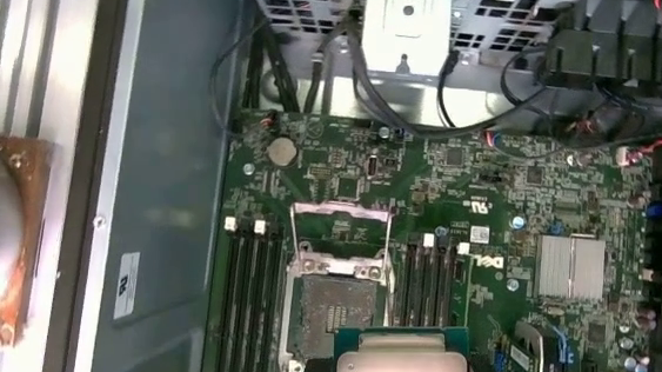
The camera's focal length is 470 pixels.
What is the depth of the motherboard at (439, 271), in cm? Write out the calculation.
True span ≈ 30.2 cm
Endpoints: (214, 267), (642, 276)
Span in pixels = √((642 - 214)² + (276 - 267)²) = 428 px
Distance from the camera = focal length × true span / span in pixels = 470 × 30.2 / 428 = 33.2 cm
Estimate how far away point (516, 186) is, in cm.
33.3
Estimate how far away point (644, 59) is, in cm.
26.3
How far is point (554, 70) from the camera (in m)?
0.26
